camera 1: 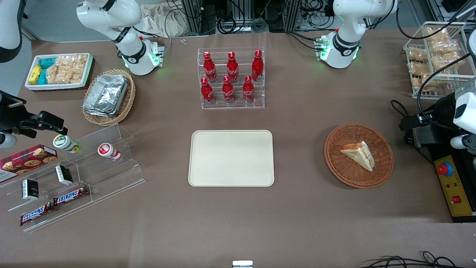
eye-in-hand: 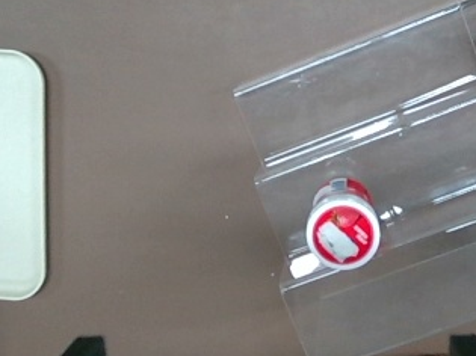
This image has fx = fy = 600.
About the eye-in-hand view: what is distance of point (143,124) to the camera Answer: 23.6 inches
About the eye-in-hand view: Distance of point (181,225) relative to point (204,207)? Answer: 1.2 inches
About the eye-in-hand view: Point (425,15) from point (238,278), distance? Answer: 12.3 inches
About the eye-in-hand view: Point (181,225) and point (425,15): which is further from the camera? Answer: point (181,225)
